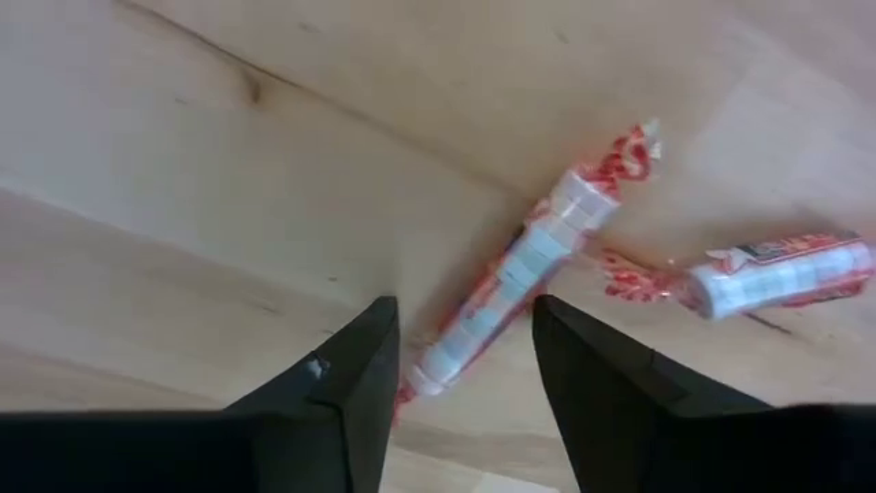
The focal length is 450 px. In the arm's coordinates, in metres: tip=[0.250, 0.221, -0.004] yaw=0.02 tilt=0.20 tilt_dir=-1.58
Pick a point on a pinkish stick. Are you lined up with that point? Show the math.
Pinkish stick: pixel (527, 280)
Spot straight below the gripper: (477, 318)
Gap right in the picture ≈ 0.009 m
Gap up in the picture ≈ 0.017 m
Picture right, in the arm's axes = (cos(yaw), sin(yaw)) = (cos(0.02), sin(0.02)) = (1.000, 0.020)
Picture up, in the arm's axes = (-sin(yaw), cos(yaw)) = (-0.020, 1.000)
Move = gap right × picture right + gap up × picture up = 0.009 × (1.000, 0.020) + 0.017 × (-0.020, 1.000) = (0.009, 0.017) m
Goal = tip + move = (0.250, 0.221) + (0.009, 0.017) = (0.259, 0.238) m
Distance to move = √(0.009² + 0.017²) = 0.019 m
Lined up (within 0.02 m)? 0.019 < 0.02, so yes
